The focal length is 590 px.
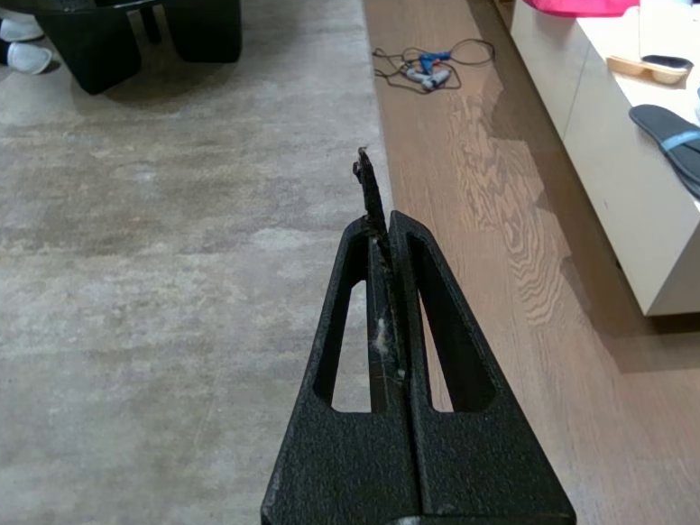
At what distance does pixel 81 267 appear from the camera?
1.486 meters

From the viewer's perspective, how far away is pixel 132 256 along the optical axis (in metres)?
1.507

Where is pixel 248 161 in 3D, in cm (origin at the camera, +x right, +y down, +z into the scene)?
(-30.2, -29.7, 172.7)

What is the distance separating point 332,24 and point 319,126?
0.623 m

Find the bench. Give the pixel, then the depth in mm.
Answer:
[659, 227], 1112 mm

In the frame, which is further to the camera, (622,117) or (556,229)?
(556,229)

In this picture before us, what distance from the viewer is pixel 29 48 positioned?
6.809ft

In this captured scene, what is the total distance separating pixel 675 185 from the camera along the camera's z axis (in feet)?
3.446

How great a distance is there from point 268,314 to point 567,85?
94.3 centimetres

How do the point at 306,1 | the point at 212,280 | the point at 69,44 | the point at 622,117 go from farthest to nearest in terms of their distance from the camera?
the point at 306,1, the point at 69,44, the point at 212,280, the point at 622,117

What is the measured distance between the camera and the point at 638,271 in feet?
3.993

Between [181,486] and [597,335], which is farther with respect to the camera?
[597,335]

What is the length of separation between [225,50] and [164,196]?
0.686m

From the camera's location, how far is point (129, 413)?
4.009ft

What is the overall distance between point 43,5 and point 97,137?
405mm

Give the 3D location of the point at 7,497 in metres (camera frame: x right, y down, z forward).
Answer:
(-0.669, 0.459, 1.117)

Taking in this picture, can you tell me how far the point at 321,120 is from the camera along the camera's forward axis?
72.51 inches

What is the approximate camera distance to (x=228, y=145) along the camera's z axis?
5.841ft
